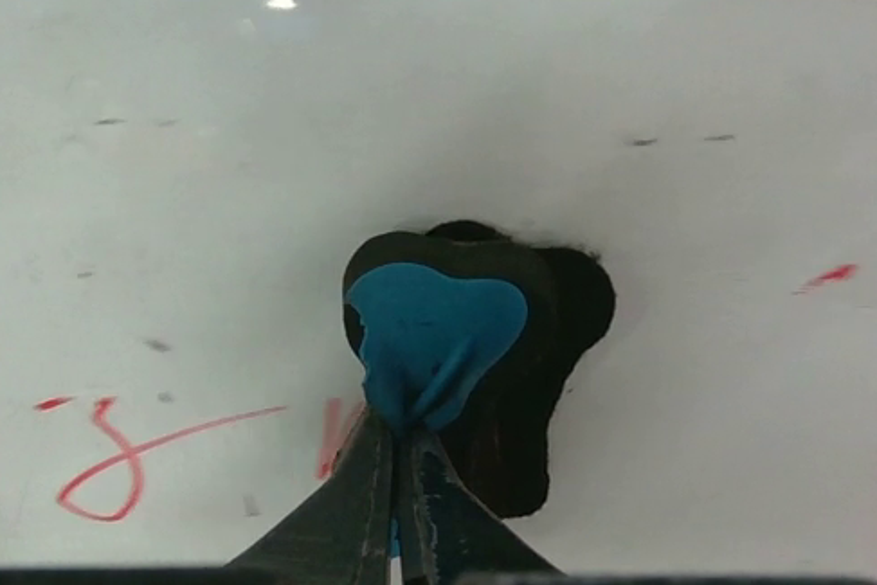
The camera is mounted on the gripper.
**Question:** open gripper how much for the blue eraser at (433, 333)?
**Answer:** 33 millimeters.

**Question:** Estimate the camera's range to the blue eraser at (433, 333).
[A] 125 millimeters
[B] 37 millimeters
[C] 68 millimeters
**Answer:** [A] 125 millimeters

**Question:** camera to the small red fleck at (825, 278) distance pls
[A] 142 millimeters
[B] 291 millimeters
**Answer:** [A] 142 millimeters

